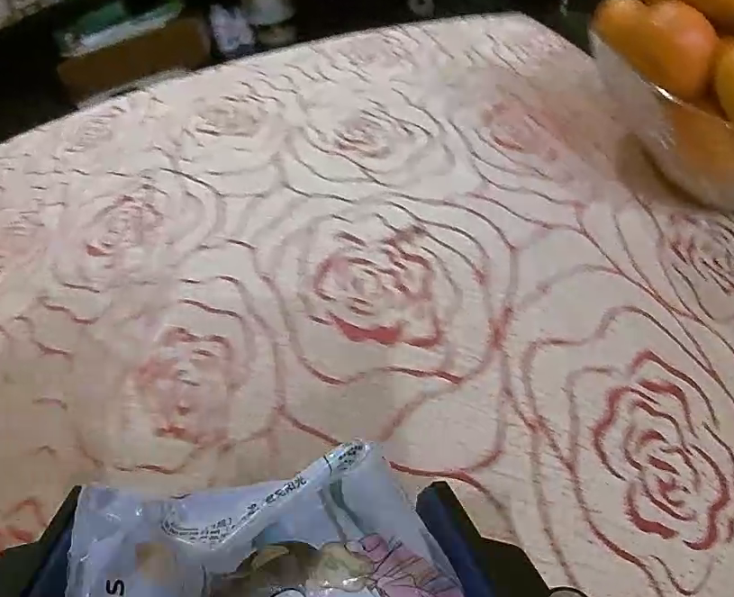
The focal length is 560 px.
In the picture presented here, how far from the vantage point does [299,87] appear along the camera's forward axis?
420 mm

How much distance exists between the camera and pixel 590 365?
0.676 feet

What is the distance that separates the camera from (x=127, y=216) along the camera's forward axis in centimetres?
32.1

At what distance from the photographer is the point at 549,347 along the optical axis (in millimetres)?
214

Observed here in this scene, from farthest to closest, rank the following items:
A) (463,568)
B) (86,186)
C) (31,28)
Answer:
(31,28) > (86,186) > (463,568)

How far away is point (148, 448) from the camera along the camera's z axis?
200mm

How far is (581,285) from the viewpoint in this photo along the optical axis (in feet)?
0.774

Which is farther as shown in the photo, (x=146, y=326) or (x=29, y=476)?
(x=146, y=326)

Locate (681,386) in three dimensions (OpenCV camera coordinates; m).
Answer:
(0.126, 0.030, 0.193)

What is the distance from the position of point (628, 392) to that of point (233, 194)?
0.237m

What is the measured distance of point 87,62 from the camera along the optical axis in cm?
111.2

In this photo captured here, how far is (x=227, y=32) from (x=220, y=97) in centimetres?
102.2

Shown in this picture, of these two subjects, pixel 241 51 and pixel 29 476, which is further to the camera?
pixel 241 51

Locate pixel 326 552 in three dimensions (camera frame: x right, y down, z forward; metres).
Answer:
(-0.006, 0.044, 0.091)

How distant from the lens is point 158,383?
223mm

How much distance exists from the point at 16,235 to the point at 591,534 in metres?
0.383

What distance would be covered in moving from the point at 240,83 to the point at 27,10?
0.993 meters

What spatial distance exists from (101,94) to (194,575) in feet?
4.469

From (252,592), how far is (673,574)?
0.461 feet

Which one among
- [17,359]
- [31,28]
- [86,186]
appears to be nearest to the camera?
[17,359]

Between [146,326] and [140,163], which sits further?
[140,163]

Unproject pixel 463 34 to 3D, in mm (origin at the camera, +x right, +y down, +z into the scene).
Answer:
(97, -242, 469)

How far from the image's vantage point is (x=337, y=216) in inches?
11.37
